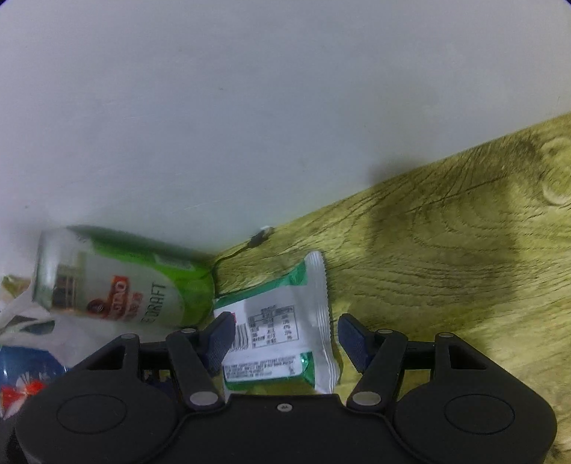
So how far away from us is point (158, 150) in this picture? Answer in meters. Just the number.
0.127
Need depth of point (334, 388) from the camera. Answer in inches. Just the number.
6.3
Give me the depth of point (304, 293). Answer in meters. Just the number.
0.168
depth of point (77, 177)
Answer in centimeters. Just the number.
12.7
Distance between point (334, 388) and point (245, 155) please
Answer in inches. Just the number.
6.1
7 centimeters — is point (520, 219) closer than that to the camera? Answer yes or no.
No.
